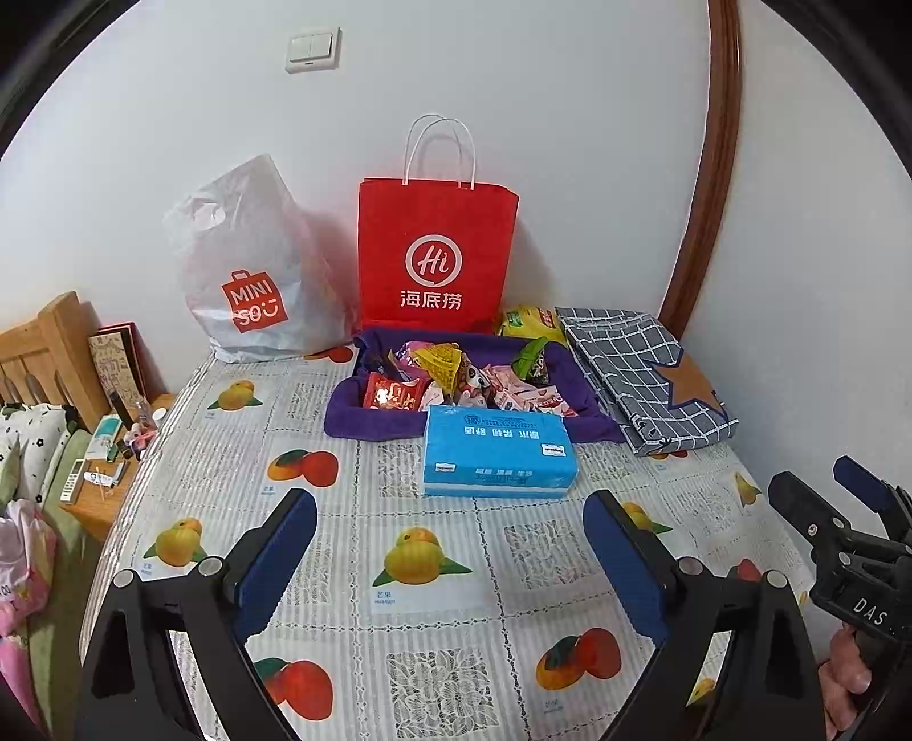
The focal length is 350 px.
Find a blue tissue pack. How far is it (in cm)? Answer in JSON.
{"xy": [497, 454], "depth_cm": 33.4}
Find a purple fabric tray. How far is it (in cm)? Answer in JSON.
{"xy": [349, 420], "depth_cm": 39.7}
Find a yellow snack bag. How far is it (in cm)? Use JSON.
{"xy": [530, 324], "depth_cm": 61.0}
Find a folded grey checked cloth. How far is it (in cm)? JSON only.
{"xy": [644, 376], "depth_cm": 54.9}
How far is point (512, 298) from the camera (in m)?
0.674
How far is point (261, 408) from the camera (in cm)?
42.7
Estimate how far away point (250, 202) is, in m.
0.337
